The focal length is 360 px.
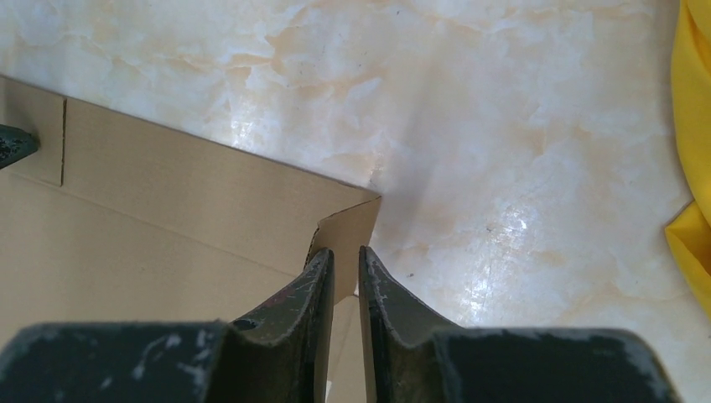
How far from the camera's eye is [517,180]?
17.1 cm

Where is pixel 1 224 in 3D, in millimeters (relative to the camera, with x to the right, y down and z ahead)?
(-242, 14, 245)

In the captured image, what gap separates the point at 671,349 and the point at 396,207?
0.491 ft

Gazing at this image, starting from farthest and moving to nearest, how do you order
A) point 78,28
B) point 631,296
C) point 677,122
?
point 78,28, point 631,296, point 677,122

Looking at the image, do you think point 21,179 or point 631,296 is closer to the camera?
point 631,296

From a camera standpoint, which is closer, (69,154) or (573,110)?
(573,110)

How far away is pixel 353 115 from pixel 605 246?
136 millimetres

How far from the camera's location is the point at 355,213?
17.2cm

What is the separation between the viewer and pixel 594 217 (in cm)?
16.8

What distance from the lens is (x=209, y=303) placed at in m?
0.224

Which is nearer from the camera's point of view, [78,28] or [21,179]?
[78,28]

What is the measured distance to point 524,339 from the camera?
33mm

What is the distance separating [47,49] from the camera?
0.207 m

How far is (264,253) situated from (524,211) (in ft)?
0.459

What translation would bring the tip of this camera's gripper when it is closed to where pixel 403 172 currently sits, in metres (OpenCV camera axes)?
(0.028, -0.036, 0.032)

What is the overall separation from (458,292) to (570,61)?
0.120 meters

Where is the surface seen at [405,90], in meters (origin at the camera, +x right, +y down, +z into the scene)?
(0.024, -0.054, 0.172)

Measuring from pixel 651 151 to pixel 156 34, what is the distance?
0.814 feet

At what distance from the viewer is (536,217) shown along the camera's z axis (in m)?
0.173

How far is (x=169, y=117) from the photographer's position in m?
0.201

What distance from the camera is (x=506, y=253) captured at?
0.180 meters

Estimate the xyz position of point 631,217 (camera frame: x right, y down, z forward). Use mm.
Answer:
(127, 6, 164)

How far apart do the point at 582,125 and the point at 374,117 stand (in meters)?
0.094

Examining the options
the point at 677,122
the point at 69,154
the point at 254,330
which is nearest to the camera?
the point at 254,330

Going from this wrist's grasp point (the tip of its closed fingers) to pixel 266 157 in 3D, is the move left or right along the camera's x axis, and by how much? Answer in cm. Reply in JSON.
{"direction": "left", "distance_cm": 4.4}

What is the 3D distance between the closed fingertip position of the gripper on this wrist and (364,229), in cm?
3.6

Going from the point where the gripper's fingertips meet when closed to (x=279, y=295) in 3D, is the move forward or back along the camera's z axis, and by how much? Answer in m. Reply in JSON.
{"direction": "back", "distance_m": 0.054}
